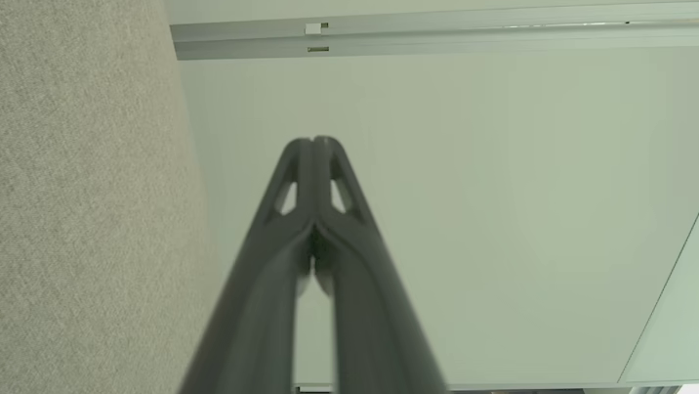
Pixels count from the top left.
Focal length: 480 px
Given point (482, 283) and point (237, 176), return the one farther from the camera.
point (482, 283)
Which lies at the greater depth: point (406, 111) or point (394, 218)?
point (394, 218)
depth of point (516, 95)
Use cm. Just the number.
78.5
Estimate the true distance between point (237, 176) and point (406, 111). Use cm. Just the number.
34.5
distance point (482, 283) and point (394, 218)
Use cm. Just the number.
25.2
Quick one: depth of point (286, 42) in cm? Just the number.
73.0
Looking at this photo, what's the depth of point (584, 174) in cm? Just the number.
88.0
